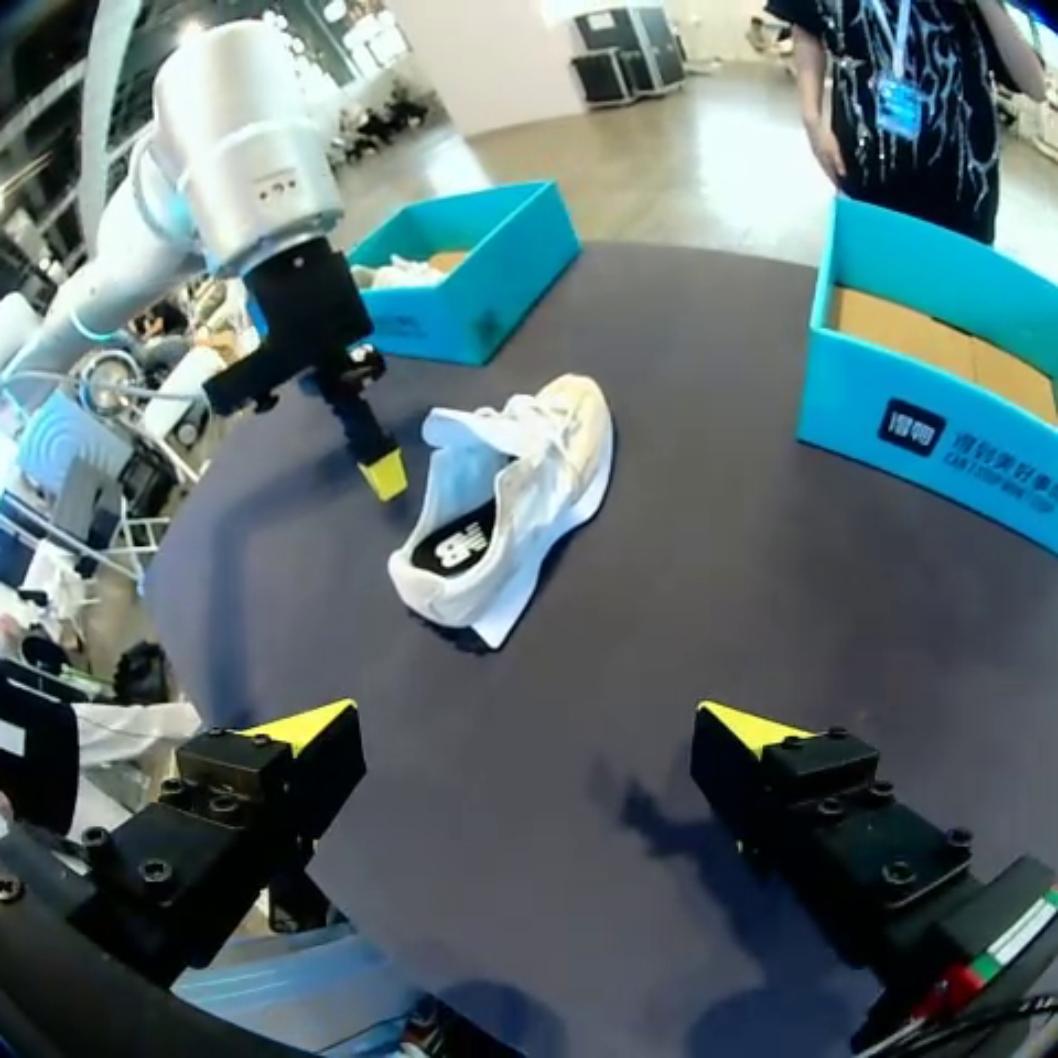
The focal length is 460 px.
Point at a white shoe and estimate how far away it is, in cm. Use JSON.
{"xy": [521, 474], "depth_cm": 36.1}
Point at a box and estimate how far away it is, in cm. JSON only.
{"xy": [887, 408], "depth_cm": 28.7}
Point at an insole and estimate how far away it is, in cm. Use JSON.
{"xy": [457, 545], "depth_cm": 38.5}
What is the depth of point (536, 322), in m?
0.61
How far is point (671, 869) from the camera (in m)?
0.28
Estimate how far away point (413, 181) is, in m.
3.72
